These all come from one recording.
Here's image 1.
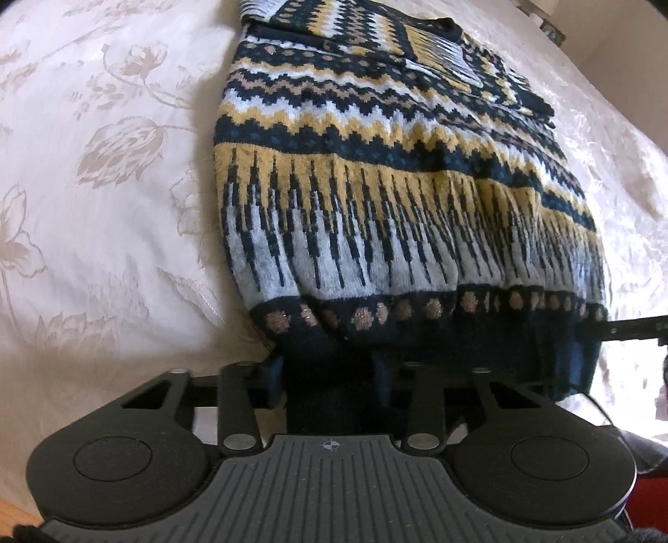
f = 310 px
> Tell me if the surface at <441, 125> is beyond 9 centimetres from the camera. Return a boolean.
true
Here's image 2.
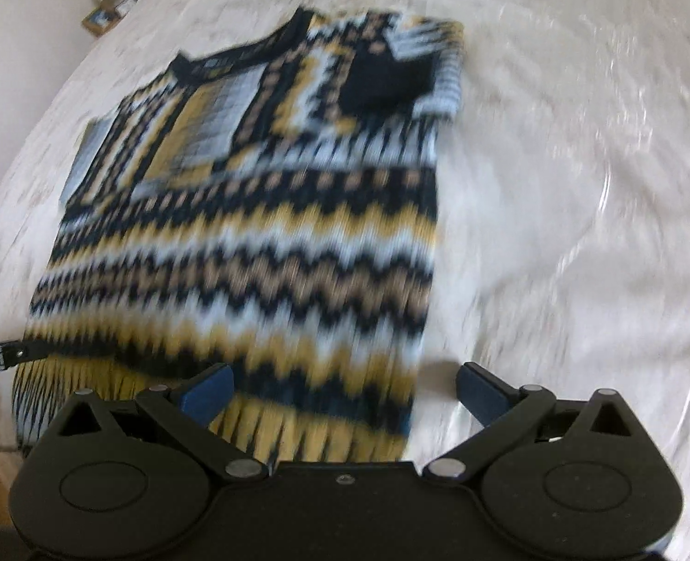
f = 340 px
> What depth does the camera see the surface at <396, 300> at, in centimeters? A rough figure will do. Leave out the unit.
15
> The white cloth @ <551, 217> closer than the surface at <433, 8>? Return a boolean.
true
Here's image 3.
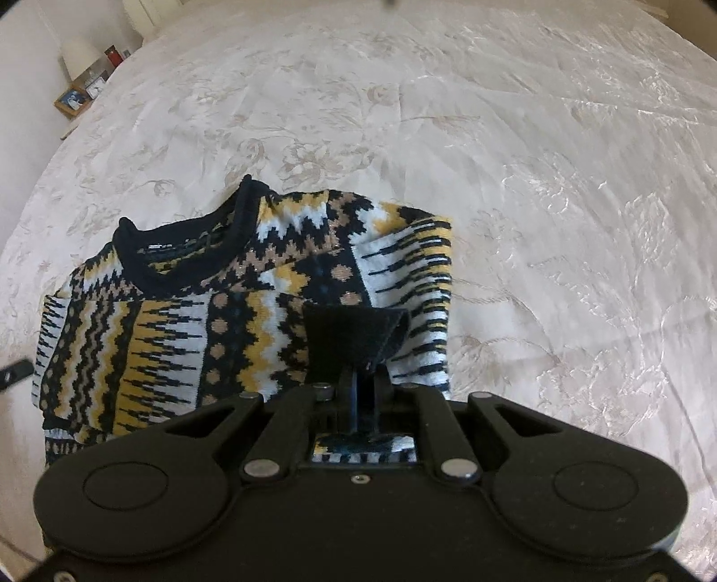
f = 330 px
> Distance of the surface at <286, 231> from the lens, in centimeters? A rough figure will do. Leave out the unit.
24
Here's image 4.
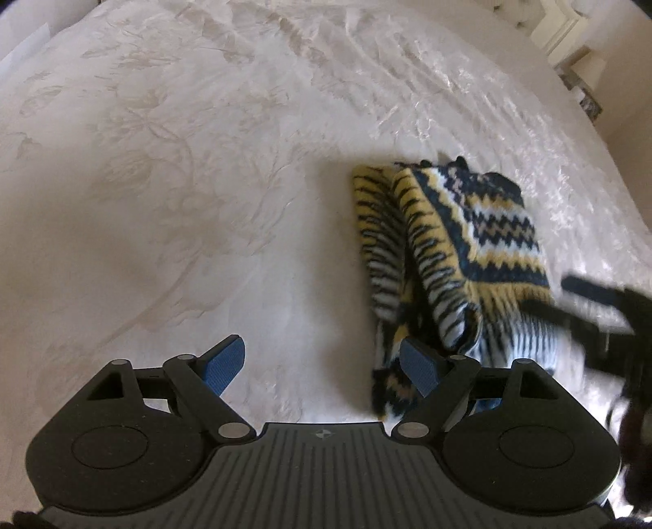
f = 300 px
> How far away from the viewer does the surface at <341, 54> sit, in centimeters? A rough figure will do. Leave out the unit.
36
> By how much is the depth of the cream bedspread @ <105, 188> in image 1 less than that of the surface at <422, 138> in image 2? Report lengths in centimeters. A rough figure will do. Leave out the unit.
6
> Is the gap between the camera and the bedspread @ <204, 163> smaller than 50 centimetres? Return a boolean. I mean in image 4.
true
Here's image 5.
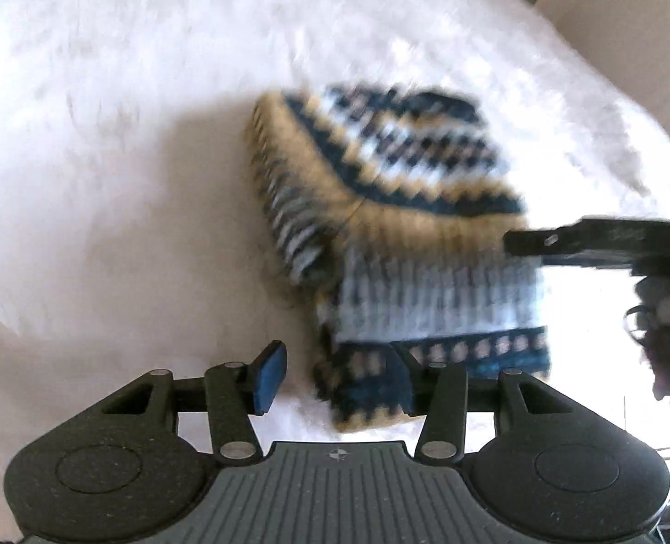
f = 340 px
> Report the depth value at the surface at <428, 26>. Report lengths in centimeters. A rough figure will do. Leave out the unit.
46
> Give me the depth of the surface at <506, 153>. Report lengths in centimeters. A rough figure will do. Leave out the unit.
37
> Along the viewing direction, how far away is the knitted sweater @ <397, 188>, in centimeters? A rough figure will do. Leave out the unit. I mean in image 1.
19
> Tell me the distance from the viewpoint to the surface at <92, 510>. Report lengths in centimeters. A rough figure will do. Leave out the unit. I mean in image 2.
4
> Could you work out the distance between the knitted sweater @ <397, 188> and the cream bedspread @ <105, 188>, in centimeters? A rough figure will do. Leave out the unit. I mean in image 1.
17
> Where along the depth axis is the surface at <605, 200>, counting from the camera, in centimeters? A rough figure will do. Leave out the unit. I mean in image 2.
15
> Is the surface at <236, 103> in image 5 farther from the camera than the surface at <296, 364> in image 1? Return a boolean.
true
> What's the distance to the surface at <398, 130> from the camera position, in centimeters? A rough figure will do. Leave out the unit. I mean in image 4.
32
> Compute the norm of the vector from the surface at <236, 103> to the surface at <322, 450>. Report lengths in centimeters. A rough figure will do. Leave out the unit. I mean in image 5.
28
